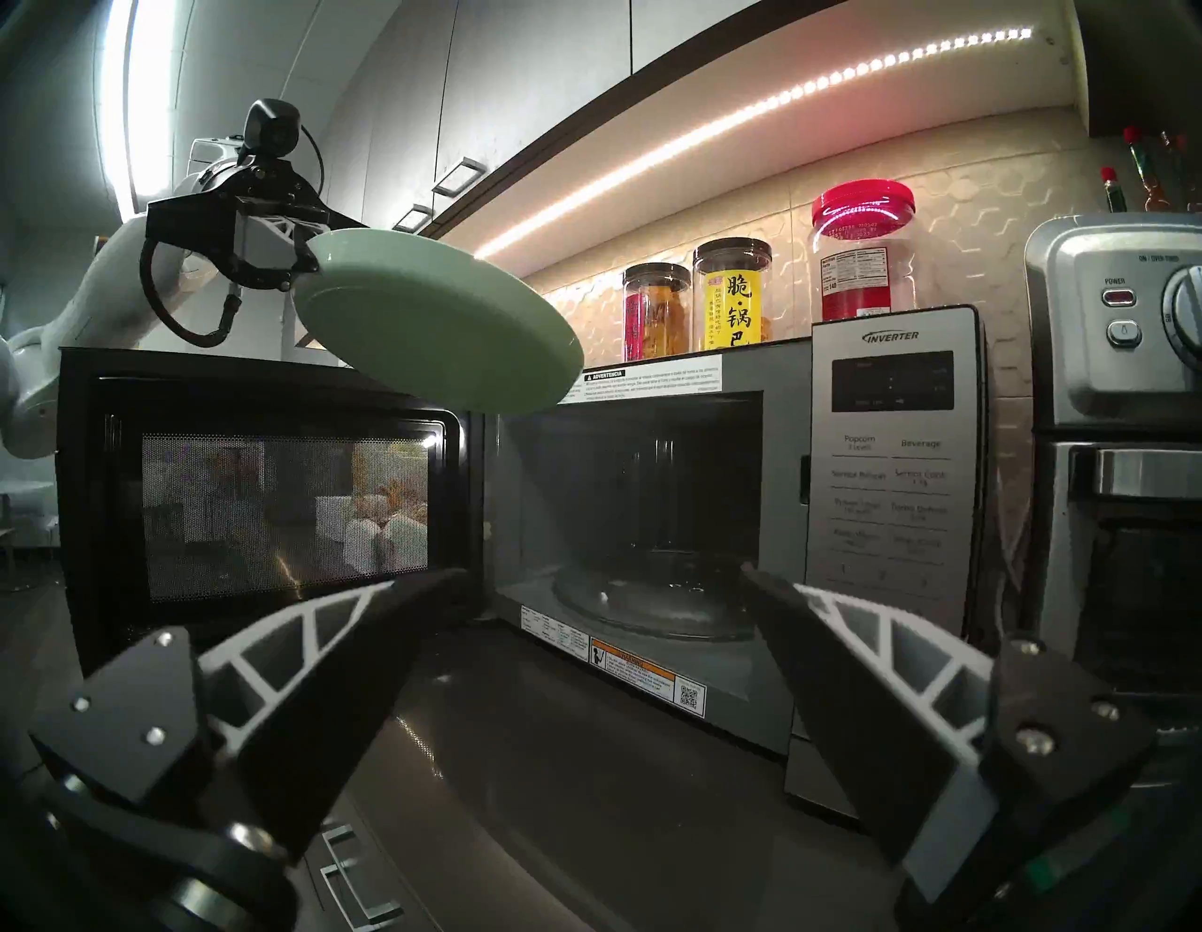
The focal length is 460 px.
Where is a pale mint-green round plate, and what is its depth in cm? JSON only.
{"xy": [444, 328], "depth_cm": 24.2}
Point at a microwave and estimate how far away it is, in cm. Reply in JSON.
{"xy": [227, 490], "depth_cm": 38.6}
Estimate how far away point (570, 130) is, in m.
0.517
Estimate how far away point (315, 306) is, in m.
0.233
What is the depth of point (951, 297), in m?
0.501
